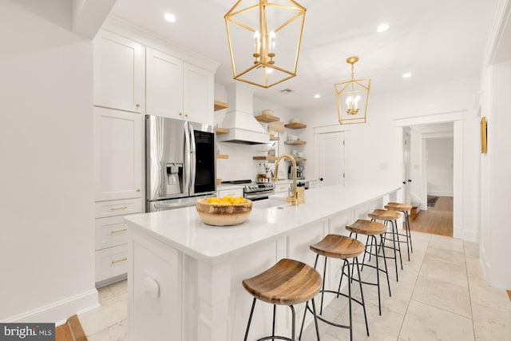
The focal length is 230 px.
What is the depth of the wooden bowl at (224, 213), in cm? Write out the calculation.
Edge pixels: (196, 210), (251, 212)
Physical size ≈ 28.2 cm
Apparent size = √((251 − 196)² + (212 − 210)²) = 55 px
Depth = focal length × physical size ÷ apparent size = 230 × 28.2 ÷ 55 = 117.9 cm
